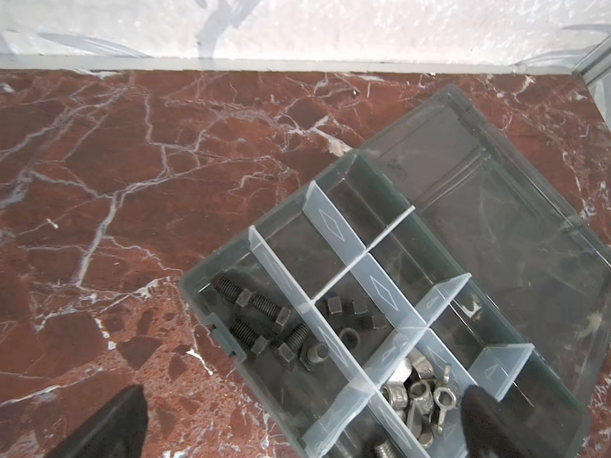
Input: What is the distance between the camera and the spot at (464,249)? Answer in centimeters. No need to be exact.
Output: 34 cm
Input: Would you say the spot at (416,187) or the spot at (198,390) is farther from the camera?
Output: the spot at (416,187)
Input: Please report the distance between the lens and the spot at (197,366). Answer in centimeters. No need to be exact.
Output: 26 cm
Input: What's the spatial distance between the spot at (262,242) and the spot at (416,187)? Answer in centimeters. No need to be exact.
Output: 20 cm
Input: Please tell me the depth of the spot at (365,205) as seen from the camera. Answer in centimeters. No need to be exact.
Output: 33 cm
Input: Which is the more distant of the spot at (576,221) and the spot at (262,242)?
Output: the spot at (576,221)
